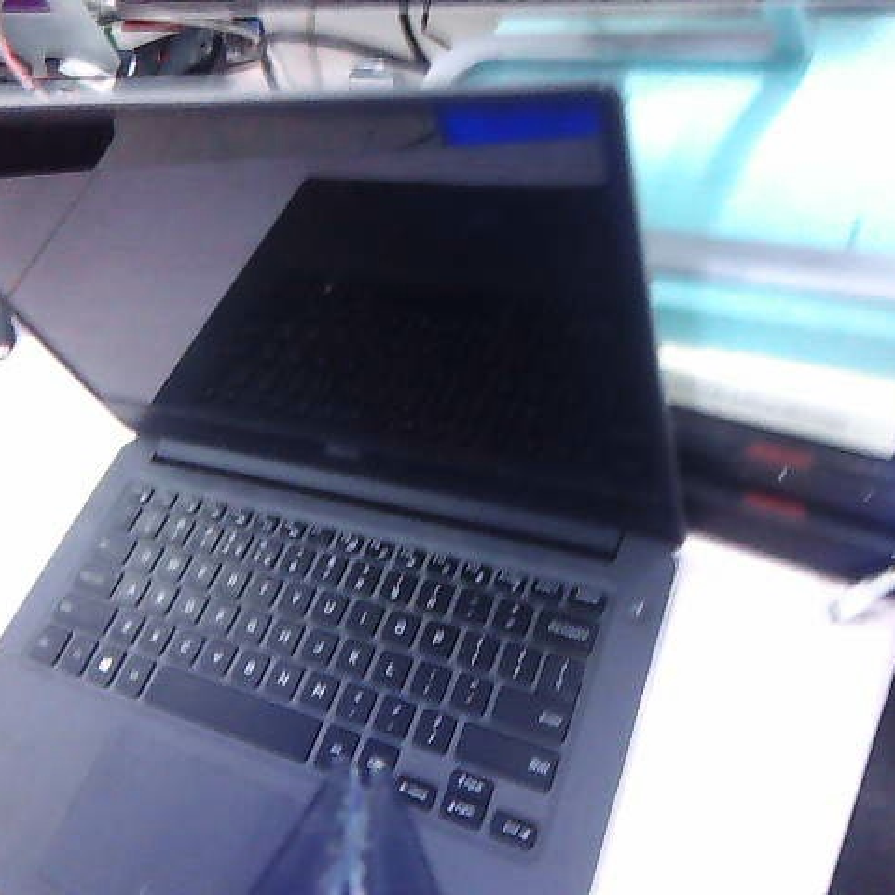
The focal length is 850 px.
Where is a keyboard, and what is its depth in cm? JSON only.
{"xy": [323, 644], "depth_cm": 38.0}
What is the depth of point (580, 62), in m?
0.422
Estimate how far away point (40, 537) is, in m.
0.490
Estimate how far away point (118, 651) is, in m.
0.410
